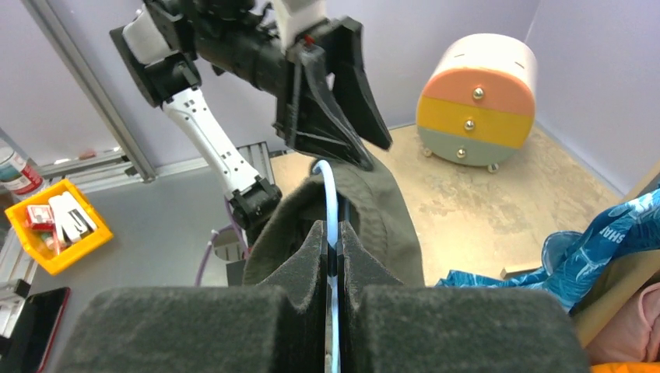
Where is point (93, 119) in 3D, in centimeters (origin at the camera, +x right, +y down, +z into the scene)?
(-64.0, -19.2, 88.2)

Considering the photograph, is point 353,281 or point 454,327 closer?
point 454,327

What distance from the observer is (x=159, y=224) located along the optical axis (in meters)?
0.734

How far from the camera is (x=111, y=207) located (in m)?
0.775

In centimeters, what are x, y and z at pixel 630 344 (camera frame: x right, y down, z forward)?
(25.6, 13.3, 29.1)

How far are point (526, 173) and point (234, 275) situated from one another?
680 mm

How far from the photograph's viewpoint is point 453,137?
29.24 inches

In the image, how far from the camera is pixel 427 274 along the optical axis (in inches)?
24.56

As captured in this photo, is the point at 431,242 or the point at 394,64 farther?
the point at 394,64

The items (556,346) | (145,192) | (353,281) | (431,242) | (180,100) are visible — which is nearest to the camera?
(556,346)

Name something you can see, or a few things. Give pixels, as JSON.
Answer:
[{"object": "hanger", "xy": [330, 194]}]

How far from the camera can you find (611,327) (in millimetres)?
303

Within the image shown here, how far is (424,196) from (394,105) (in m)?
0.309

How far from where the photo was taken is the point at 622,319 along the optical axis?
28.8 centimetres

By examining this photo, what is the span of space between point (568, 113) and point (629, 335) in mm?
707

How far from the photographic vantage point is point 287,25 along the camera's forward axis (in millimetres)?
255

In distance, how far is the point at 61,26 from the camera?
57.1 cm

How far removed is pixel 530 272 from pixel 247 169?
1.750 ft
